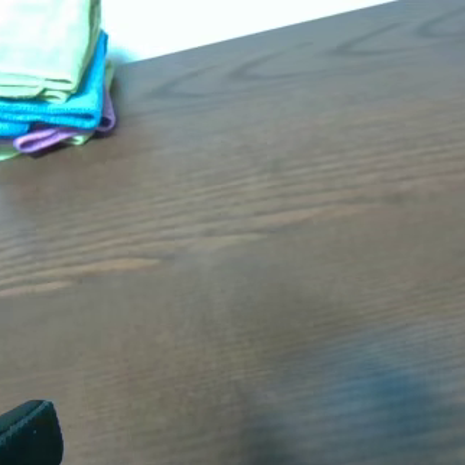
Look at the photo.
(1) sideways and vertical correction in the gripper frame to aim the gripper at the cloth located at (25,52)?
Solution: Left 20 cm / up 6 cm.
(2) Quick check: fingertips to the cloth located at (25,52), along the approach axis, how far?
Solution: 35 cm.
